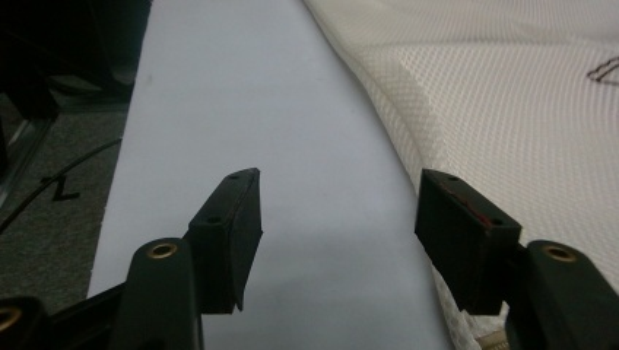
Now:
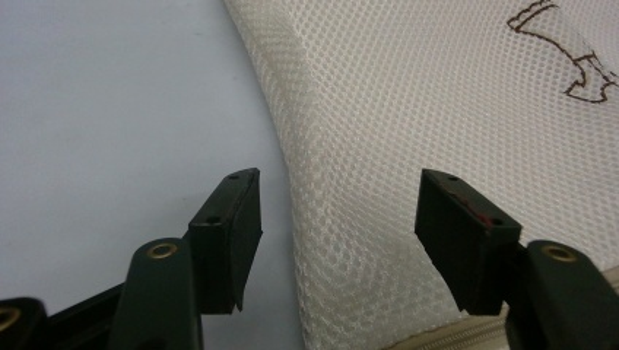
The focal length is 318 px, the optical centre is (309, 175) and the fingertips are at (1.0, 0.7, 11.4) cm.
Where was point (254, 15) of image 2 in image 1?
[374, 62]
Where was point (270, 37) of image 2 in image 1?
[390, 77]
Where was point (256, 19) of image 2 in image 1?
[375, 65]
